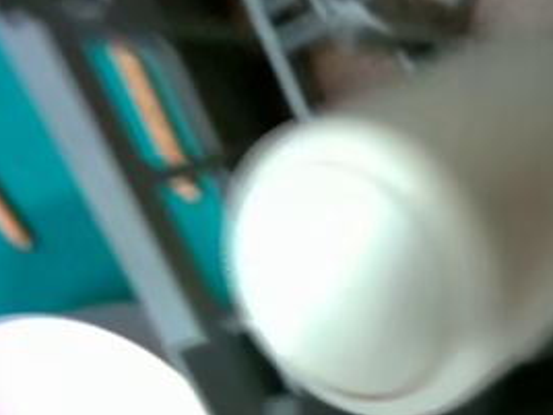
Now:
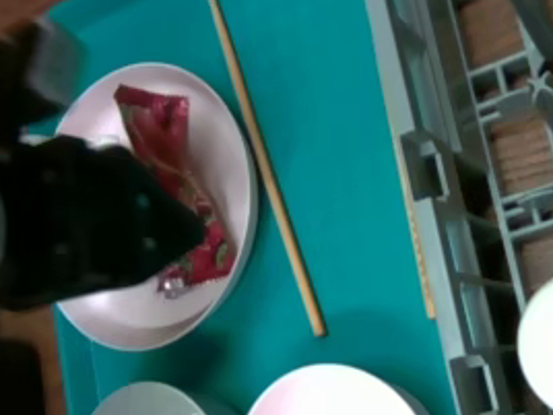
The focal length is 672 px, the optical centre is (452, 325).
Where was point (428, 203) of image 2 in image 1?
[33, 27]
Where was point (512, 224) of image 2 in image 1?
[281, 20]
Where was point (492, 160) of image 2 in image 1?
out of view
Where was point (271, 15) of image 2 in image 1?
out of view
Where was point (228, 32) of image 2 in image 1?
out of view
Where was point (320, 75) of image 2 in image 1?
out of view
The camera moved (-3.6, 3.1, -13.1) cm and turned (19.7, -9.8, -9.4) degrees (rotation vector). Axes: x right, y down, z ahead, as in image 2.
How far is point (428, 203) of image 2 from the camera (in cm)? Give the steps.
Same point in image 1: (33, 27)
Lens distortion: small
Without the rotation = (33, 27) rotated by (-19.7, 9.8, 9.4) degrees = (235, 243)
Disparity in x = 235 - 428 = -193 px
Pixels from centre = 235 - 452 = -217 px
Depth = (focal length × move right - pixels from centre × move ahead) / disparity = (672 × (-3.6) - (-217) × (-13.1)) / (-193) = (-2419.2 - 2842.7) / (-193) = -5261.9 / (-193) = 27.3 cm
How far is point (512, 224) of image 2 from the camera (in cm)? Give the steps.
Same point in image 1: (281, 20)
Lens distortion: small
Without the rotation = (281, 20) rotated by (-19.7, 9.8, 9.4) degrees = (438, 261)
Disparity in x = 438 - 512 = -74 px
Pixels from centre = 438 - 452 = -14 px
Depth = (focal length × move right - pixels from centre × move ahead) / disparity = (672 × (-3.6) - (-14) × (-13.1)) / (-74) = (-2419.2 - 183.4) / (-74) = -2602.6 / (-74) = 35.2 cm
